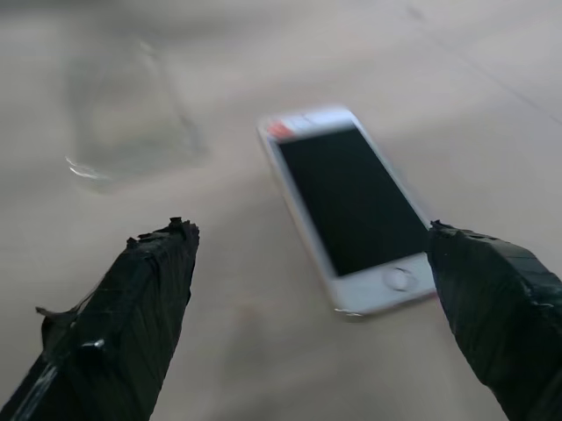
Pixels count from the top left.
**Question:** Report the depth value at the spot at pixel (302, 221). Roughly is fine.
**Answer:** 15cm

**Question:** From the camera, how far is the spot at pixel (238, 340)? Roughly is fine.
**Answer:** 11cm

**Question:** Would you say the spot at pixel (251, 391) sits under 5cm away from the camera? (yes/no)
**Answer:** No

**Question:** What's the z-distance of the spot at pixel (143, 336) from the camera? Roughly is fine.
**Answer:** 7cm

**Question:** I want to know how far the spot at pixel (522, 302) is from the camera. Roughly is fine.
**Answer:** 6cm

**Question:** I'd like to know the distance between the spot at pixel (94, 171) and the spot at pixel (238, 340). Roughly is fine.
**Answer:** 11cm

